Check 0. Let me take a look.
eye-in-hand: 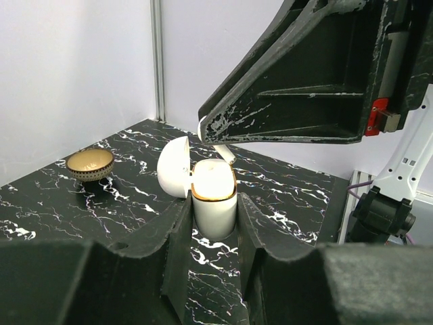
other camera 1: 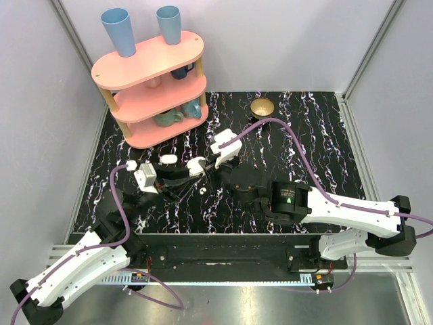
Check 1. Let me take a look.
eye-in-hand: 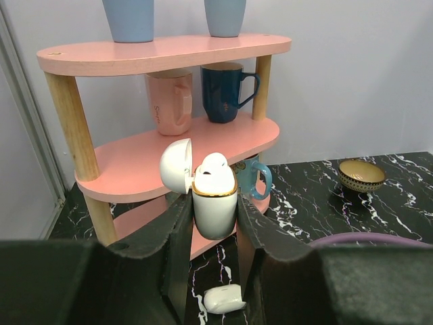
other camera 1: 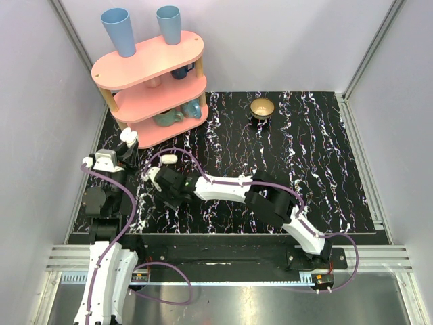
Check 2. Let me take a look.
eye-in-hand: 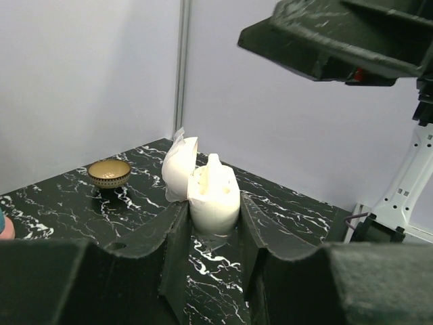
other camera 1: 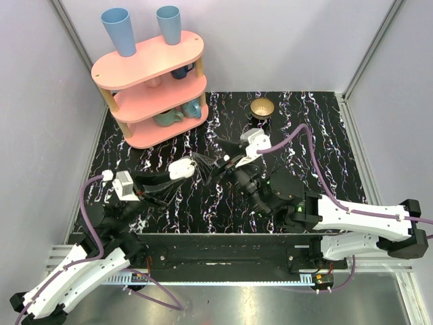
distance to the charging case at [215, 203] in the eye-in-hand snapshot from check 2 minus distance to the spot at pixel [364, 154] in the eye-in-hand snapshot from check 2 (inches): -26
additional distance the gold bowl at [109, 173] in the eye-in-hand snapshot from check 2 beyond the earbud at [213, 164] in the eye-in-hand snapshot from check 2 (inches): 23
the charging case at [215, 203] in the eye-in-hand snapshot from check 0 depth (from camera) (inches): 5
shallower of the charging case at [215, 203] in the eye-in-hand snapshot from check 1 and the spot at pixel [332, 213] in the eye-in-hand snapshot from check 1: charging case at [215, 203] in the eye-in-hand snapshot from check 1
